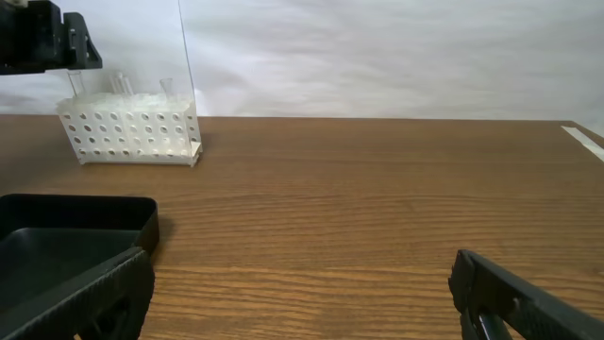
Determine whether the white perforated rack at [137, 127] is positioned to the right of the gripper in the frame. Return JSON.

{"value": false}

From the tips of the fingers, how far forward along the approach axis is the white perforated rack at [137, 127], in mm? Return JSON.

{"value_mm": 318}

